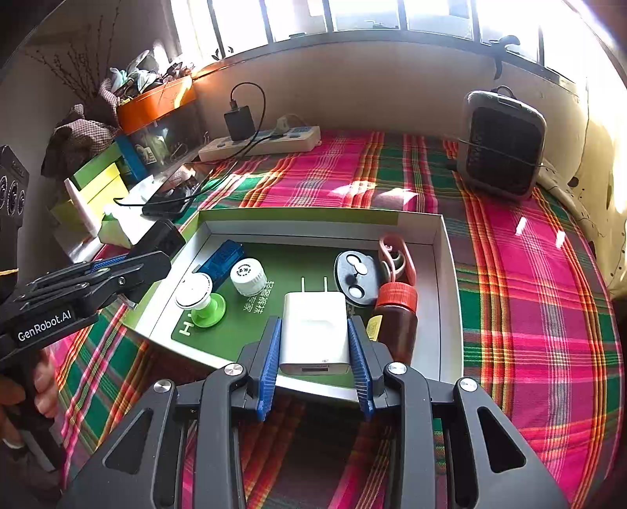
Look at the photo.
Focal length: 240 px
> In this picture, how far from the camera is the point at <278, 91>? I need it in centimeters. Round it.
43 cm
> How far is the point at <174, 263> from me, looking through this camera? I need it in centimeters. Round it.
21 cm
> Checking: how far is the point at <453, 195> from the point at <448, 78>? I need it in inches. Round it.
10 in
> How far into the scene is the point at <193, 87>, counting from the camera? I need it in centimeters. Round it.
47 cm
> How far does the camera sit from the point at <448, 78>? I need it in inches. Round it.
11 in
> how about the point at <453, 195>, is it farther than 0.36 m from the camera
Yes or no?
No
